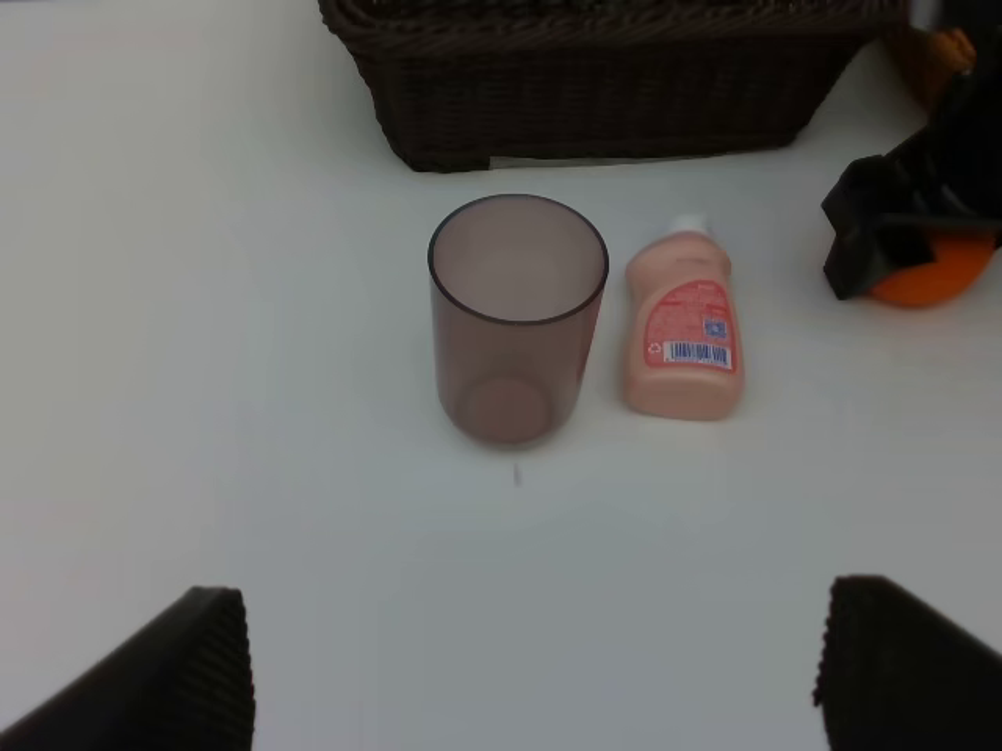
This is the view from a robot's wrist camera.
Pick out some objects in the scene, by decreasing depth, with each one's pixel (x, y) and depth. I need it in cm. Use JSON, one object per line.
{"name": "dark brown wicker basket", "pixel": [456, 85], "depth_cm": 46.9}
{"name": "orange round object", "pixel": [960, 258], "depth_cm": 44.9}
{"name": "pink plastic bottle", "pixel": [684, 357], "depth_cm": 41.8}
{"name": "translucent brown cup", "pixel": [519, 283], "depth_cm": 37.3}

